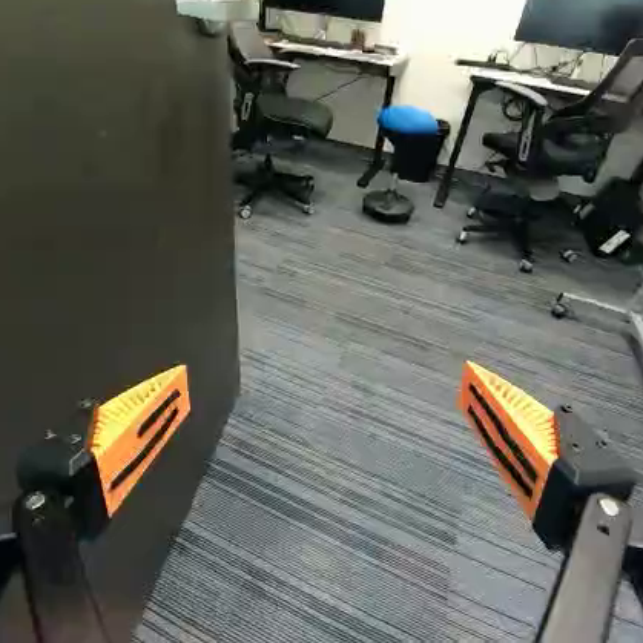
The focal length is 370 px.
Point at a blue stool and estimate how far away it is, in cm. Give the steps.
Location: (416, 135)
Edges: (382, 219), (419, 109)
Apparent size = √((419 - 382)² + (219 - 109)²) = 116 px
Real size ≈ 59.7 cm
Distance = focal length · real size / apparent size = 370 · 59.7 / 116 = 190.4 cm
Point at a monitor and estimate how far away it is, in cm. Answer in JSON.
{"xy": [586, 9], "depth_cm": 186.4}
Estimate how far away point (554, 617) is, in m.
0.077
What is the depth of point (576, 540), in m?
0.093
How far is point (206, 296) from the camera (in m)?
0.751
